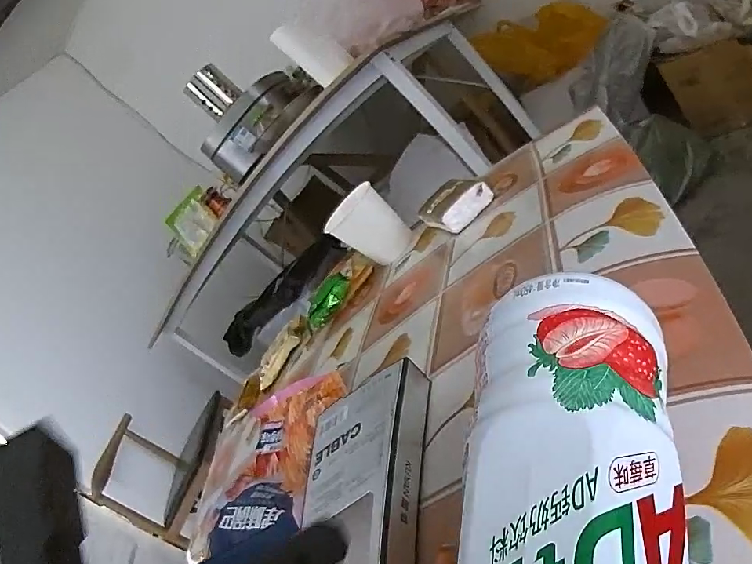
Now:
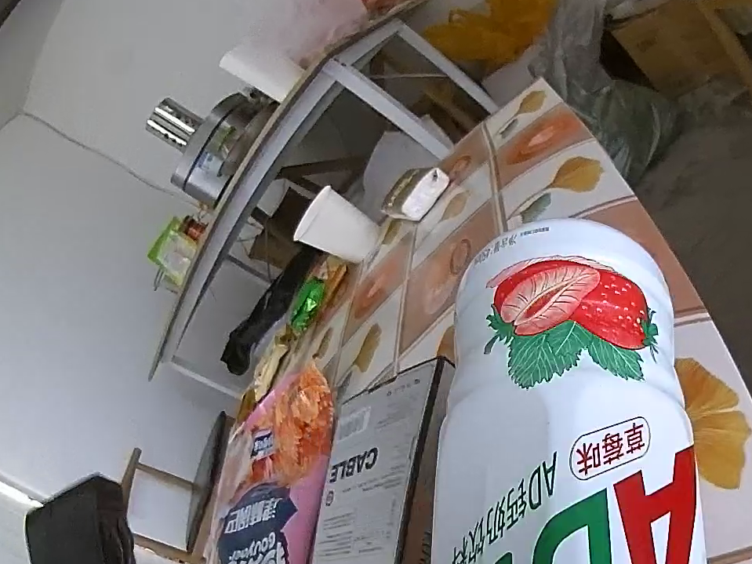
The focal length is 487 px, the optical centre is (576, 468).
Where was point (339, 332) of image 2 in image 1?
[361, 334]
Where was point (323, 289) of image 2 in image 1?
[346, 287]
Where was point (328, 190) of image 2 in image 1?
[366, 186]
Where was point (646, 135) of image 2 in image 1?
[678, 172]
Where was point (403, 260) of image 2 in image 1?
[437, 272]
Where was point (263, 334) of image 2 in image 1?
[269, 319]
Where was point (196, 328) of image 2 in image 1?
[202, 302]
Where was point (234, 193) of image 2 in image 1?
[263, 172]
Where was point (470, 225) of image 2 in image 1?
[516, 249]
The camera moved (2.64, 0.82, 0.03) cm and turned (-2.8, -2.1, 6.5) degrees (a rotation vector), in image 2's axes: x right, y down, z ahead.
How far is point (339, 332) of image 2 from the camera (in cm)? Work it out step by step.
Same point in image 1: (361, 334)
Lens distortion: too large to triangulate
Depth ~ 40.6 cm
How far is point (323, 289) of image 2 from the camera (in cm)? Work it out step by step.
Same point in image 1: (346, 287)
Lens distortion: too large to triangulate
Depth ~ 45.8 cm
